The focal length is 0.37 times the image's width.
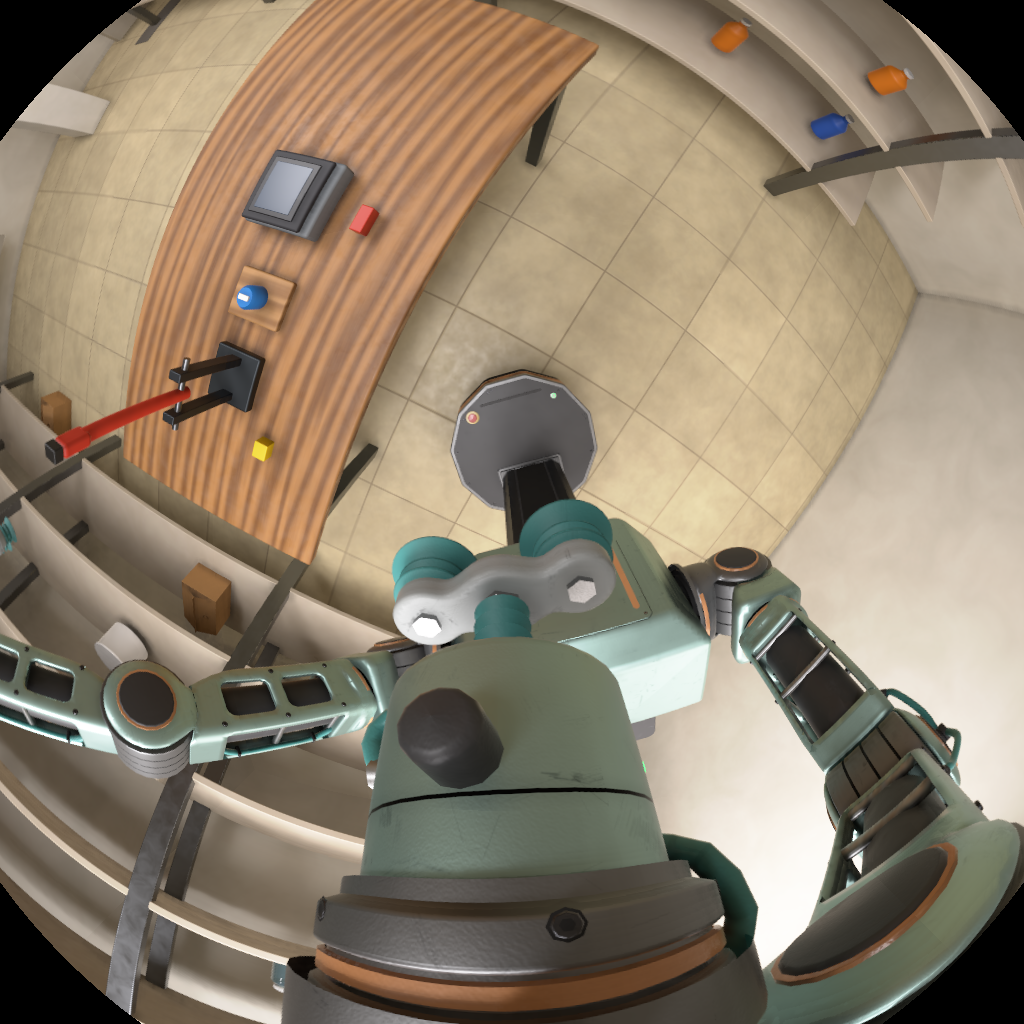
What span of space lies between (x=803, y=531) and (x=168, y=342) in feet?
9.989

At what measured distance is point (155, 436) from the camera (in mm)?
758

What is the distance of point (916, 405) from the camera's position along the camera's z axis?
4.097 ft

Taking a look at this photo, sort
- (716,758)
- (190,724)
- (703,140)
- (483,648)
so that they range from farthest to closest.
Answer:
(716,758), (703,140), (190,724), (483,648)

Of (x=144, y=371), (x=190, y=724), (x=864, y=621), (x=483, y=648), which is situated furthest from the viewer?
(x=864, y=621)

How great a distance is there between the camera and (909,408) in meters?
1.298

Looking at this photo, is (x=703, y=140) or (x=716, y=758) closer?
(x=703, y=140)

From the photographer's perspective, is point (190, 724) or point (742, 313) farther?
point (742, 313)

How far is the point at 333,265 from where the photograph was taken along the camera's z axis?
635mm

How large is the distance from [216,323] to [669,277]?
1663mm

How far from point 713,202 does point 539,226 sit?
0.847 meters

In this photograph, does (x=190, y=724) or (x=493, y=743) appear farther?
(x=190, y=724)

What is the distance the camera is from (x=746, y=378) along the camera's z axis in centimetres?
155.4

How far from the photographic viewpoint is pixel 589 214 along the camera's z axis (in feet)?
3.980

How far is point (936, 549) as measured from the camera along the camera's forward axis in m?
1.000

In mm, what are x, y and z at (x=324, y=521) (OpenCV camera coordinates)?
(-505, 26, 941)

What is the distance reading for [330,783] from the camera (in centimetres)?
143.8

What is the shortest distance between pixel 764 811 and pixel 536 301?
106.81 inches

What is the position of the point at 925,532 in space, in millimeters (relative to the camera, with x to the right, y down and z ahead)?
(2062, 102, 1086)

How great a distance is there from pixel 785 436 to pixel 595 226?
4.811 ft

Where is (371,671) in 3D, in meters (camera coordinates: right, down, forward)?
(-0.168, 0.191, 0.408)

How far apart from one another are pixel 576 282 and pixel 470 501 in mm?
1099

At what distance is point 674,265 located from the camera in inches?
51.71
